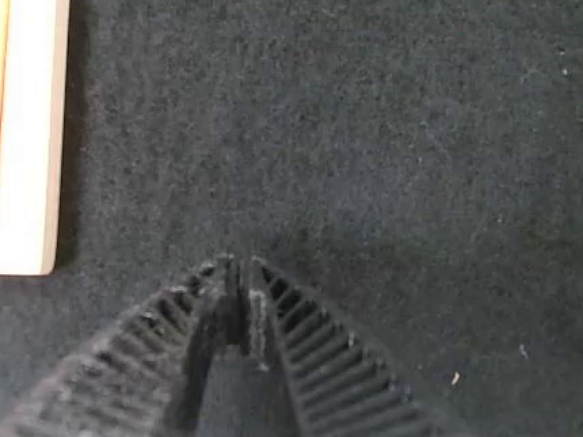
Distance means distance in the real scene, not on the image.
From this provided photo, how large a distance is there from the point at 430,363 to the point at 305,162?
61 millimetres

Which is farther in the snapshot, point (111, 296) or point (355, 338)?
point (111, 296)

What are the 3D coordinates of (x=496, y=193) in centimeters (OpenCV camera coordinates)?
(5.4, -0.7, 16.3)

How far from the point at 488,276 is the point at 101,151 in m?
0.106

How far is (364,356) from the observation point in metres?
0.104

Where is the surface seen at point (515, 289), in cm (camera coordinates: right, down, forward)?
(5.8, 1.8, 16.3)

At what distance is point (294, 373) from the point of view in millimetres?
102

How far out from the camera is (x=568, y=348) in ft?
0.539

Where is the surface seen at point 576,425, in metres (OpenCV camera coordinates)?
(0.073, 0.053, 0.164)

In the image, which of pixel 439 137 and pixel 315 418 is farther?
pixel 439 137

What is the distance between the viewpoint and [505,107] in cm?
16.3

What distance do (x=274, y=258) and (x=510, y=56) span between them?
0.082m

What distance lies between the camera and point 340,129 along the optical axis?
16.1cm

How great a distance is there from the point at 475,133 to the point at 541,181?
0.070ft

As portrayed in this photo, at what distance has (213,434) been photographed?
0.161 metres

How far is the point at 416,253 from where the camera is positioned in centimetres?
16.2

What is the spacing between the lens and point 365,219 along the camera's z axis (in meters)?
0.161

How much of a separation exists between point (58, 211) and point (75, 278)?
0.059 feet

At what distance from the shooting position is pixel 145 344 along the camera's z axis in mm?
108

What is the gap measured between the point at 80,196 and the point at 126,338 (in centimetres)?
6.1

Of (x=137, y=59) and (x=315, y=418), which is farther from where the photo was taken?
(x=137, y=59)
